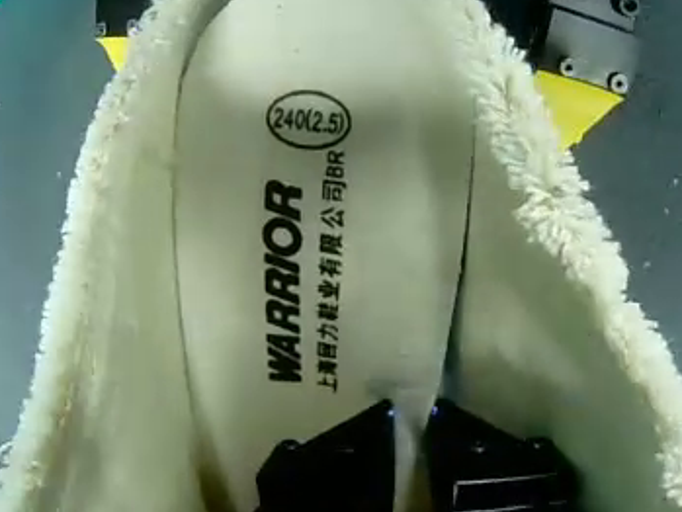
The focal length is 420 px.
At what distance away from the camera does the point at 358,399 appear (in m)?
0.098

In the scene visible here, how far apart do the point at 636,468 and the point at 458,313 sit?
2.07 inches

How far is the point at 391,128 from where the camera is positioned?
0.078 metres

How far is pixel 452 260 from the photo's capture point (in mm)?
85

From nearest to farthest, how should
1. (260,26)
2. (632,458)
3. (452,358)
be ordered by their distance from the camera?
(632,458) → (260,26) → (452,358)

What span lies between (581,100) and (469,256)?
40mm

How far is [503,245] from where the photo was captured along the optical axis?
0.072m

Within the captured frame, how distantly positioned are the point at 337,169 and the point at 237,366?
5.1cm

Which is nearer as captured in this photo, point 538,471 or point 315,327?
point 538,471

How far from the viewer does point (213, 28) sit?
76mm

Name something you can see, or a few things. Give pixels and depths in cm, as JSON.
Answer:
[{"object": "printed insole", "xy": [305, 172], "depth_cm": 8.4}]

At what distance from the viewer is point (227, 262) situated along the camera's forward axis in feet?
0.299

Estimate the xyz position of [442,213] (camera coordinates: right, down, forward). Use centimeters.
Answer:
(2.1, -0.9, 8.2)

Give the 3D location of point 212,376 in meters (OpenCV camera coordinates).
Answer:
(-0.032, 0.028, 0.094)

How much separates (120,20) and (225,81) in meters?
0.034

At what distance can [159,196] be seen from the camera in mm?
83

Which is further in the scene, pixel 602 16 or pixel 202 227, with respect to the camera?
pixel 202 227

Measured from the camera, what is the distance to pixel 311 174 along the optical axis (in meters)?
0.084
